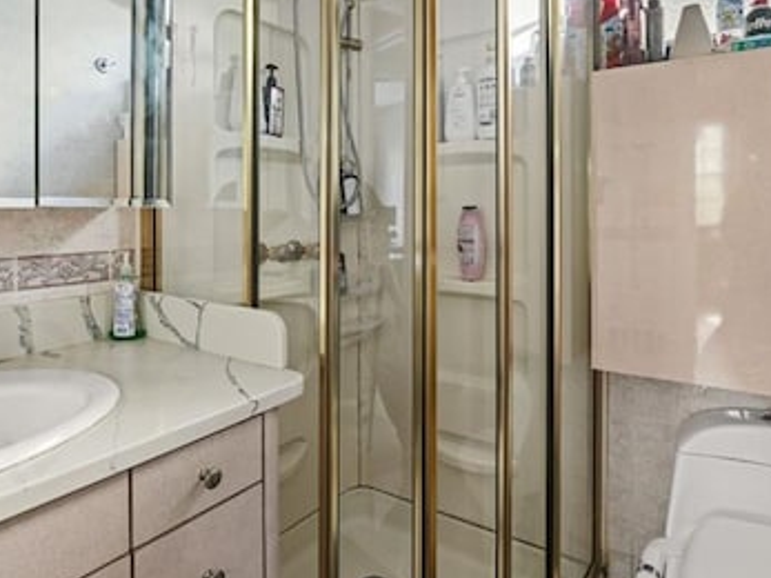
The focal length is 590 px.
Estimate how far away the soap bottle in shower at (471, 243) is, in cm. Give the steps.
Opposite edges: (472, 205), (471, 282)
Real span ≈ 17.9 cm
Span in pixels = √((472 − 471)² + (282 − 205)²) = 77 px
Depth = focal length × real span ÷ span in pixels = 590 × 17.9 ÷ 77 = 137.2 cm
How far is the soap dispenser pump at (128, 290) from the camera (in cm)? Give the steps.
Opposite edges: (119, 252), (127, 340)
Real span ≈ 21.1 cm
Span in pixels = √((127 − 119)² + (340 − 252)²) = 88 px
Depth = focal length × real span ÷ span in pixels = 590 × 21.1 ÷ 88 = 141.5 cm
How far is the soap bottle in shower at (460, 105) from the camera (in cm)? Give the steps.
Opposite edges: (460, 68), (460, 142)
Real span ≈ 16.8 cm
Span in pixels = 142 − 68 = 74 px
Depth = focal length × real span ÷ span in pixels = 590 × 16.8 ÷ 74 = 133.9 cm
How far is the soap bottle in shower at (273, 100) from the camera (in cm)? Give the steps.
Opposite edges: (274, 64), (271, 136)
Real span ≈ 16.3 cm
Span in pixels = √((274 − 271)² + (136 − 64)²) = 72 px
Depth = focal length × real span ÷ span in pixels = 590 × 16.3 ÷ 72 = 133.6 cm
